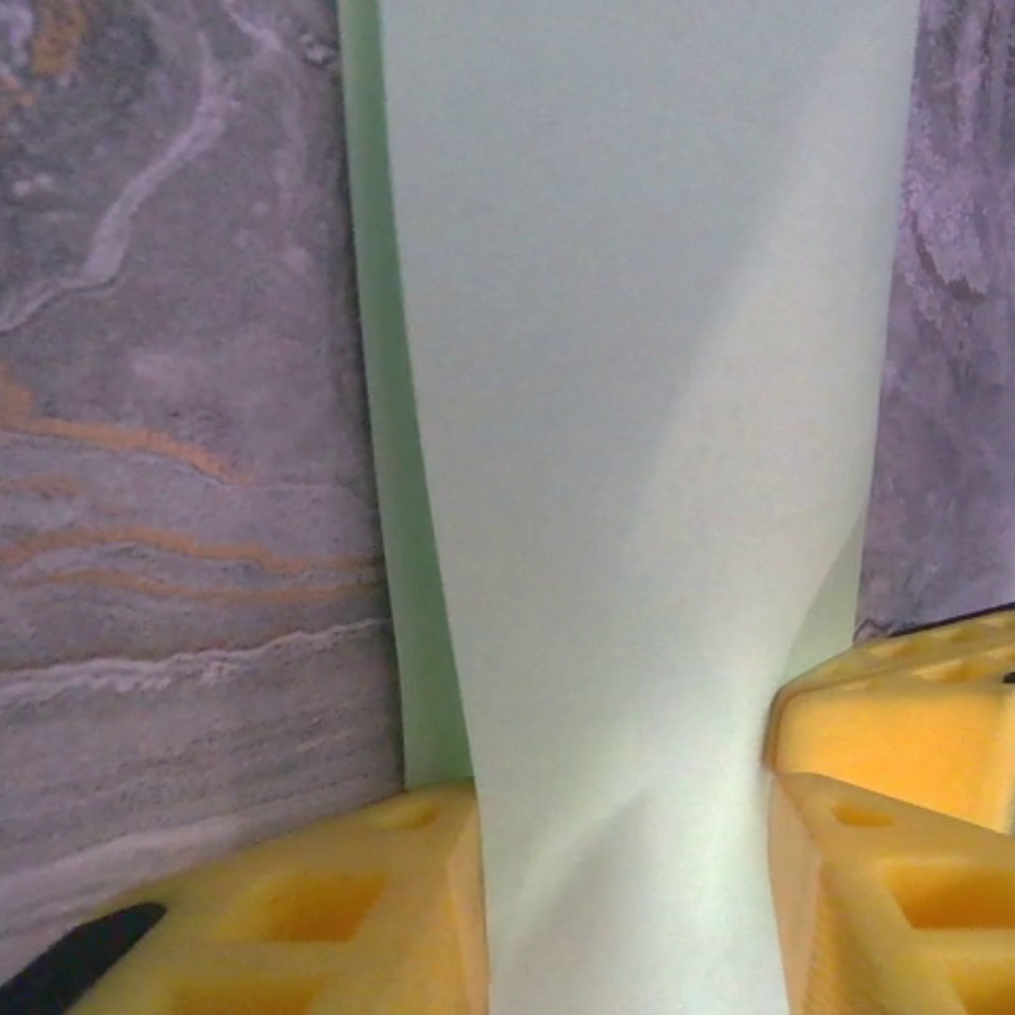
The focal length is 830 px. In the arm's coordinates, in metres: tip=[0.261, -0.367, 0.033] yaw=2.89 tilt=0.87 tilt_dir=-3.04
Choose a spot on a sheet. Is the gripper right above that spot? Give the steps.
Sheet: pixel (631, 318)
Going straight down, the gripper lands at: (539, 775)
Offset right in the image ≈ 0.016 m
Offset up in the image ≈ 0.056 m
Image right, in the arm's axes = (cos(yaw), sin(yaw)) = (cos(2.89), sin(2.89)) = (-0.969, 0.249)
Image up, in the arm's axes = (-sin(yaw), cos(yaw)) = (-0.249, -0.969)
Move = offset right · image right + offset up · image up = 0.016 · (-0.969, 0.249) + 0.056 · (-0.249, -0.969) = (-0.029, -0.050) m
Goal = tip + move = (0.261, -0.367) + (-0.029, -0.050) = (0.232, -0.417) m
Distance to move = √((-0.029)² + (-0.050)²) = 0.058 m
Lined up (within 0.02 m)? 0.058 ≥ 0.02, so no
